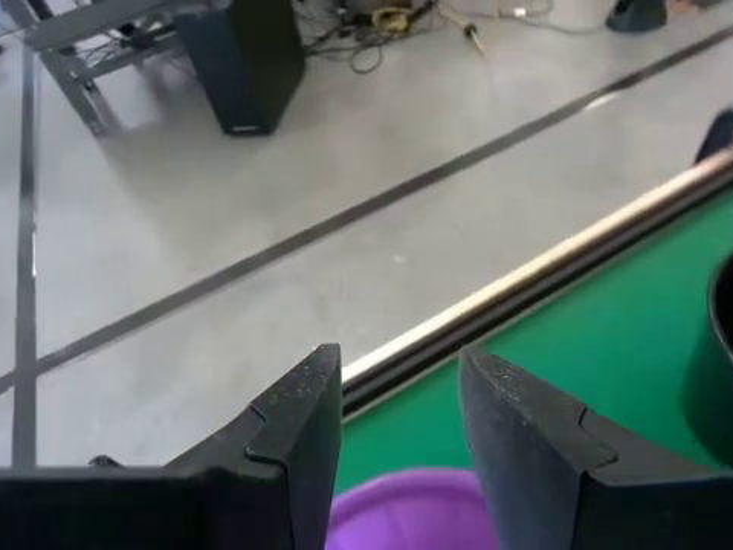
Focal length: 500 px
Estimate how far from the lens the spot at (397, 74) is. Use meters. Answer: Roughly 2.46 metres from the viewpoint.
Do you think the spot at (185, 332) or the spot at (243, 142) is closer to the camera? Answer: Closer: the spot at (185, 332)
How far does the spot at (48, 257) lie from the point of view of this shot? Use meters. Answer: Its depth is about 2.02 metres.
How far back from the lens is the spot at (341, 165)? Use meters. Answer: I'd estimate 2.06 metres.
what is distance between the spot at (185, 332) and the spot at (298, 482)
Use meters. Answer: Roughly 1.67 metres in a straight line.
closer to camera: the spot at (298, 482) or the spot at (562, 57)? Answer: It looks like the spot at (298, 482) is nearer.
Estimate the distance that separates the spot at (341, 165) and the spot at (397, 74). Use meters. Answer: Around 0.73 metres.
